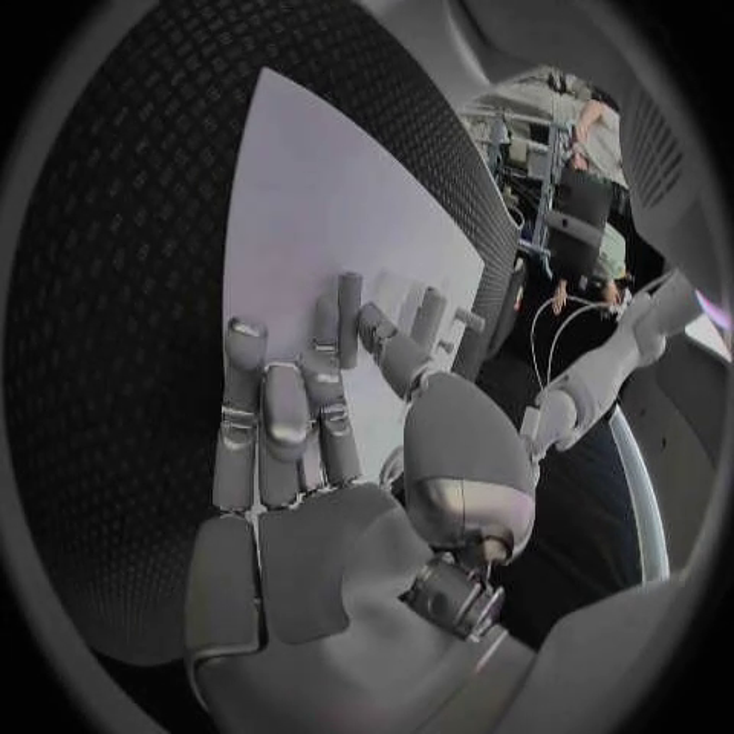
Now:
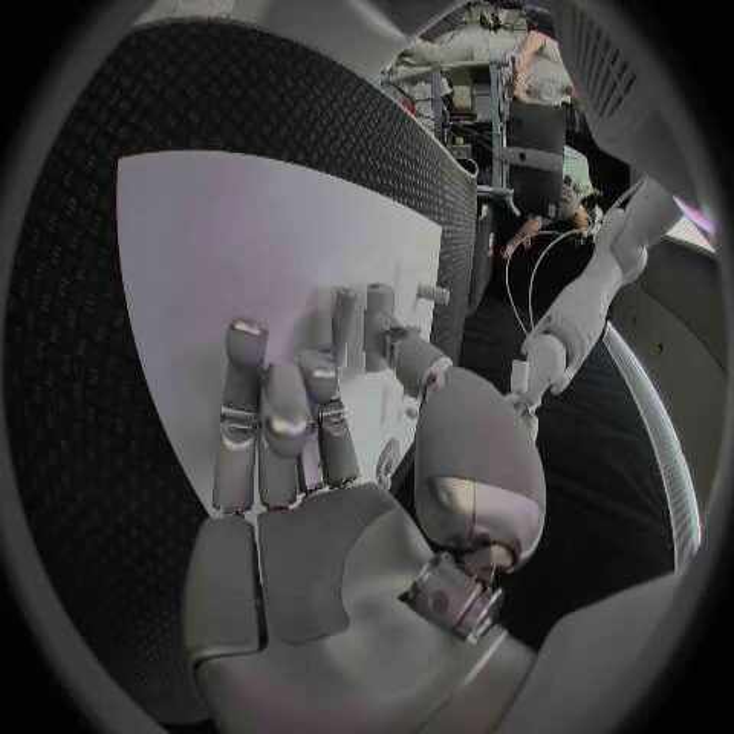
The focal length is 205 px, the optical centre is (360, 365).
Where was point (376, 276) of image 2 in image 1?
[424, 280]
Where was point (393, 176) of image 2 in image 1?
[452, 196]
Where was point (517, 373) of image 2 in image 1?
[528, 420]
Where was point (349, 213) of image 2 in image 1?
[415, 213]
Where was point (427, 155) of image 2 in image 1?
[483, 189]
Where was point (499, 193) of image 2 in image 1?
[536, 251]
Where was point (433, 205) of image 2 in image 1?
[480, 239]
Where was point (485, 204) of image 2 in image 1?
[521, 258]
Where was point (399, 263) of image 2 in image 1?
[444, 278]
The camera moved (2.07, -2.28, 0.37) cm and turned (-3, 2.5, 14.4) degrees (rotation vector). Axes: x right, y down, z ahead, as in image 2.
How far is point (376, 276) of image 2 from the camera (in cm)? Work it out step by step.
Match in image 1: (424, 280)
Lens distortion: too large to triangulate
Estimated depth ≈ 19.0 cm
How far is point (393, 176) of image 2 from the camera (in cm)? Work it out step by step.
Match in image 1: (452, 196)
Lens distortion: too large to triangulate
Estimated depth ≈ 17.9 cm
